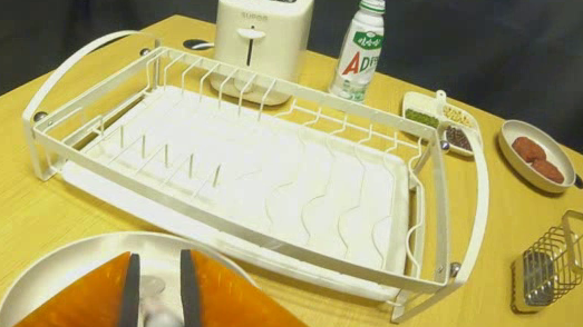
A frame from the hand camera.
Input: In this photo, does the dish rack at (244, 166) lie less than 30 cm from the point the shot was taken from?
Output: nope
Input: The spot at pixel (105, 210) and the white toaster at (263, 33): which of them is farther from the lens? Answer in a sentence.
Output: From the camera's viewpoint, the farther of the spot at pixel (105, 210) and the white toaster at (263, 33) is the white toaster at (263, 33).
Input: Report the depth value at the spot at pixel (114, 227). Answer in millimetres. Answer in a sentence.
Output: The camera sees the spot at pixel (114, 227) at a depth of 313 mm.
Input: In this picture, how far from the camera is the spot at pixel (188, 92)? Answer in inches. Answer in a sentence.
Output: The camera sees the spot at pixel (188, 92) at a depth of 20.0 in.
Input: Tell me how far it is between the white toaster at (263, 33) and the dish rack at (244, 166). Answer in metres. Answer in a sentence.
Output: The direct distance between the white toaster at (263, 33) and the dish rack at (244, 166) works out to 0.201 m.
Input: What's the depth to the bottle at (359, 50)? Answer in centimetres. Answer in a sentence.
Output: Measured from the camera, the bottle at (359, 50) is 51.4 cm away.
